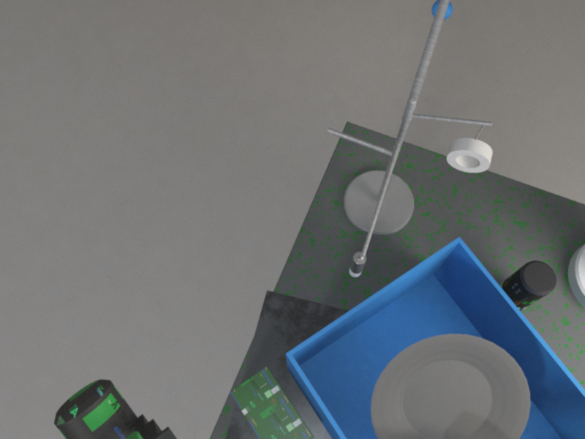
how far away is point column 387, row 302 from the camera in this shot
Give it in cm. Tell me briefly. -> Roughly 93.3 cm from the viewpoint.
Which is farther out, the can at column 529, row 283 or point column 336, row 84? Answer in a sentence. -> Point column 336, row 84 lies farther out.
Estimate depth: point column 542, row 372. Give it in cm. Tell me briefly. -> Looks like 82.6 cm.
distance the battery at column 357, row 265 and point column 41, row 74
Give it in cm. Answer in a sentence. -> My estimate is 163.6 cm.
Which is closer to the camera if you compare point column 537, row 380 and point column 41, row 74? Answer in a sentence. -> That's point column 537, row 380.
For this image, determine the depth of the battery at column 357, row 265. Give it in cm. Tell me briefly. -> Somewhere near 80.3 cm.
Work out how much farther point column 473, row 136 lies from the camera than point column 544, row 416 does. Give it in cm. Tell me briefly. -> Close to 100.0 cm.
